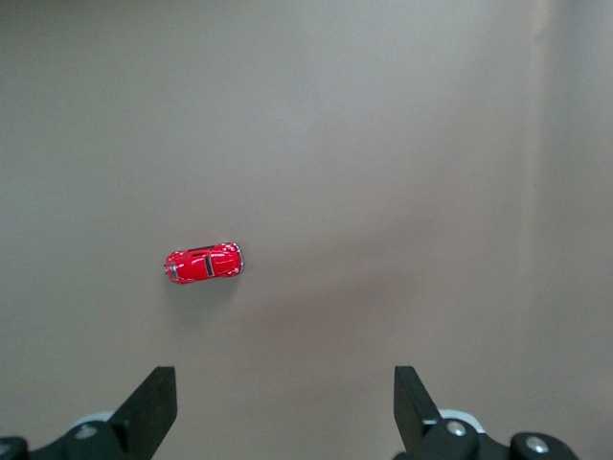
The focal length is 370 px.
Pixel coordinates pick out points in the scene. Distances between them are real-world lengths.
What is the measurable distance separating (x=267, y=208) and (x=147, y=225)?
17.6 centimetres

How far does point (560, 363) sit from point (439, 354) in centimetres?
19.0

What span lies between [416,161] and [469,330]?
0.872 ft

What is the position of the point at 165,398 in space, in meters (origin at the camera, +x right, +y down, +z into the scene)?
(-0.055, 0.063, 0.141)

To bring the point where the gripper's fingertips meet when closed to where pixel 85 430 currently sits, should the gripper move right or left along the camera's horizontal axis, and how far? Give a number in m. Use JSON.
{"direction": "left", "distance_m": 0.053}

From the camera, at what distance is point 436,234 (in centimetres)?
53.3

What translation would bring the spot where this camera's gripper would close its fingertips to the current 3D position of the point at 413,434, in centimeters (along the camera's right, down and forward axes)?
(4.5, 0.4, -4.2)

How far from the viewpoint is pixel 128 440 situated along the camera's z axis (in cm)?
11.4

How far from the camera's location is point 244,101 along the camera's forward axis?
0.50 metres

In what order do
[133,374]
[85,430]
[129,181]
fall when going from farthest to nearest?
[133,374] → [129,181] → [85,430]

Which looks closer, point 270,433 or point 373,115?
point 373,115

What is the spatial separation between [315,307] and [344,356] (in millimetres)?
89

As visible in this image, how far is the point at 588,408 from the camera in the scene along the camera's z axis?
0.58m

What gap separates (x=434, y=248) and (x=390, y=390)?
230 mm

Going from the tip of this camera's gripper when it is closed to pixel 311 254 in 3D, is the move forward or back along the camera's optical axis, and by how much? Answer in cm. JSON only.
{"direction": "forward", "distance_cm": 37.4}

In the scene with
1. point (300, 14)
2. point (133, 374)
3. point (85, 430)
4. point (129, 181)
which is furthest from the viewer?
point (133, 374)

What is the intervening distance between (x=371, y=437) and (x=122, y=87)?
63.5cm

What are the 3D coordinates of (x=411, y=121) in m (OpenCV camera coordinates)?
(0.140, -0.155, 0.508)

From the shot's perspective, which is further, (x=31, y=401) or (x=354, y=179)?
(x=31, y=401)

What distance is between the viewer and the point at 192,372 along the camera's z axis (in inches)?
22.34

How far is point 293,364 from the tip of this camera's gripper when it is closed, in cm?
42.4

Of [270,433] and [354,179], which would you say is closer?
[354,179]

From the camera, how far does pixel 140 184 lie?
0.52m

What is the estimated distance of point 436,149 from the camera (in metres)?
0.51

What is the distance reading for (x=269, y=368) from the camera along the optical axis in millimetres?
567

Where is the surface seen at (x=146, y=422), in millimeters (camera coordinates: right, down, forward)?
(-55, 63, 124)

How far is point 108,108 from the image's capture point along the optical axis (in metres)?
0.51
